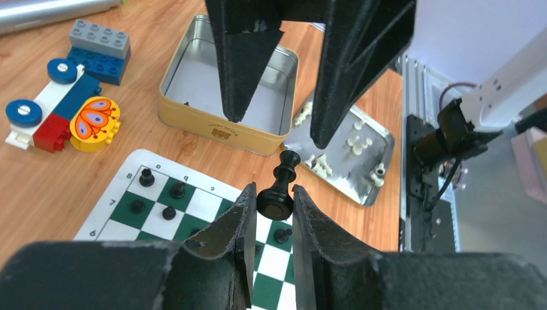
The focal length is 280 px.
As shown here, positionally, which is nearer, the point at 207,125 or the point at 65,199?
the point at 65,199

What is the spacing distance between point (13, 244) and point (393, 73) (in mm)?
725

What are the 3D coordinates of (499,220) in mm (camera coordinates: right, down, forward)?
(455, 129, 568)

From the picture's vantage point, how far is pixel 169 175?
36.1 centimetres

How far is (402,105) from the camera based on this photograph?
621 mm

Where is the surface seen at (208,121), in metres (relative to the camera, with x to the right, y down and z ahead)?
(-0.092, -0.048, 0.367)

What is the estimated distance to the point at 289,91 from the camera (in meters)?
0.47

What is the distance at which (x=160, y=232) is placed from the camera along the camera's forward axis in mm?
327

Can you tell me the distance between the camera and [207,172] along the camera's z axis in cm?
38.3

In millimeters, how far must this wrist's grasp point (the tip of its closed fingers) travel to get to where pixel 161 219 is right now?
238

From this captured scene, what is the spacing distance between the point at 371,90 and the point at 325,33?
0.53 m

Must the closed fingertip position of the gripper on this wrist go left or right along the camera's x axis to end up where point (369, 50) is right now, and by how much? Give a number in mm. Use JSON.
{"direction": "right", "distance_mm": 46}

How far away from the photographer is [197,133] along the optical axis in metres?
0.40

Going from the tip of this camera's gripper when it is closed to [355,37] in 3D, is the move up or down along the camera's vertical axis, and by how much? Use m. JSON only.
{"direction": "up", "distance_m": 0.067}

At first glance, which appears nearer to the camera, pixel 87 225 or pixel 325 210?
pixel 87 225

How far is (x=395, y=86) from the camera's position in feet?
2.11

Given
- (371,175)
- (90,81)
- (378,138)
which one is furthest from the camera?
(378,138)

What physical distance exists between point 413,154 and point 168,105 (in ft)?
1.49

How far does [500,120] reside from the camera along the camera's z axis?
0.40m

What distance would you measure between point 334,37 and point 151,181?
30.1cm

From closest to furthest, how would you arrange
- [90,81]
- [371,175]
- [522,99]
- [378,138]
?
[90,81], [522,99], [371,175], [378,138]

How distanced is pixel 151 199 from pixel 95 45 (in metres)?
0.22

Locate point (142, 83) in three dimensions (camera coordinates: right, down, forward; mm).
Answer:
(-199, -108, 405)

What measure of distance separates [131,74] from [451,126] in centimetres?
50.9

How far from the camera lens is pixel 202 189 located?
0.37m

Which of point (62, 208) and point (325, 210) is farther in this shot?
point (325, 210)

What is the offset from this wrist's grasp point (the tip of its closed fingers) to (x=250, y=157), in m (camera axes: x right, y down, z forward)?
(-0.040, -0.017, 0.269)
